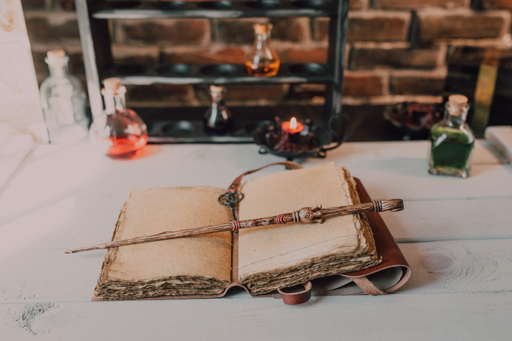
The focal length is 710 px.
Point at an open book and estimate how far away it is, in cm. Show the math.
Position in the image: (244, 247)
Endpoints: (103, 262), (367, 221)
Size in the image = sqrt((367 - 103)^2 + (262 - 221)^2) = 267 px
Physical size: about 27.9 cm
Distance = focal length * physical size / size in the image = 710 * 27.9 / 267 = 74.2 cm
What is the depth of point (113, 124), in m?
0.97
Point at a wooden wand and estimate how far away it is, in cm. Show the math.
Position in the image: (261, 222)
Endpoints: (67, 250), (402, 201)
Size in the image = sqrt((402 - 67)^2 + (250 - 201)^2) = 339 px
Physical size: about 35.7 cm
Distance = focal length * physical size / size in the image = 710 * 35.7 / 339 = 74.8 cm
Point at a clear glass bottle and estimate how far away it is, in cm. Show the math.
Position in the image: (63, 101)
Endpoints: (56, 49), (69, 141)
Size in the image = sqrt((69 - 56)^2 + (141 - 49)^2) = 93 px
Physical size: about 14.1 cm
Distance = focal length * physical size / size in the image = 710 * 14.1 / 93 = 107.6 cm
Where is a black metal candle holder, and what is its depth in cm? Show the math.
Position in the image: (296, 141)
Endpoints: (254, 139), (344, 141)
Size in the image = sqrt((344 - 254)^2 + (141 - 139)^2) = 90 px
Physical size: about 12.5 cm
Distance = focal length * physical size / size in the image = 710 * 12.5 / 90 = 98.6 cm
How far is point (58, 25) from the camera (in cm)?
117.8
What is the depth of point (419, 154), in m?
1.01
